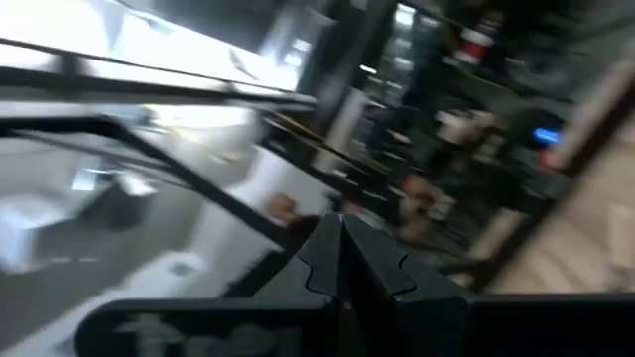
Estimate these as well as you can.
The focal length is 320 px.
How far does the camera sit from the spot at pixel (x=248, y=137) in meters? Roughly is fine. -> 2.7 m
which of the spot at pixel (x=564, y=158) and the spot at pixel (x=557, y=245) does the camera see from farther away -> The spot at pixel (x=564, y=158)
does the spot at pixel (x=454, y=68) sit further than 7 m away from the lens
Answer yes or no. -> No
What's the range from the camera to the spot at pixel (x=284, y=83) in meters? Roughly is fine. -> 3.1 m
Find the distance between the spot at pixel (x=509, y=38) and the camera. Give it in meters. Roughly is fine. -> 3.5 m
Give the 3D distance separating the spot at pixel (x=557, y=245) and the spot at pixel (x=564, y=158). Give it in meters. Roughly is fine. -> 0.2 m
